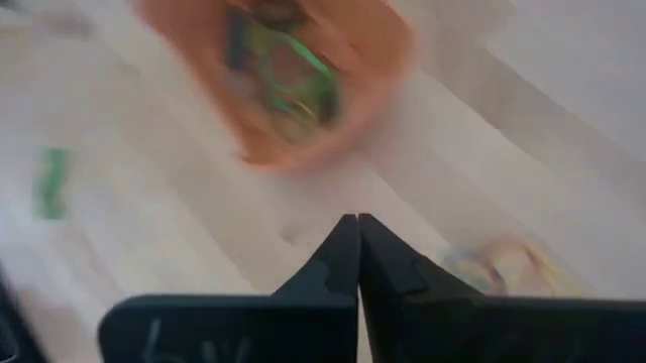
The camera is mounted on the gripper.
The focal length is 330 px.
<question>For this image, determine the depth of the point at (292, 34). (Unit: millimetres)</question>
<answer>300mm</answer>
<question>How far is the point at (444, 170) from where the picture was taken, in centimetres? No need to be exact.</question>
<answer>26cm</answer>
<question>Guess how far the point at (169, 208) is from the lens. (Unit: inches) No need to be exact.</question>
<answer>12in</answer>
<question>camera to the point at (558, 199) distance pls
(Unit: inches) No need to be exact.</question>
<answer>10in</answer>
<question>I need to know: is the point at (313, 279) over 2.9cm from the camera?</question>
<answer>yes</answer>
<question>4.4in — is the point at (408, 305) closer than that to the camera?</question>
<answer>yes</answer>
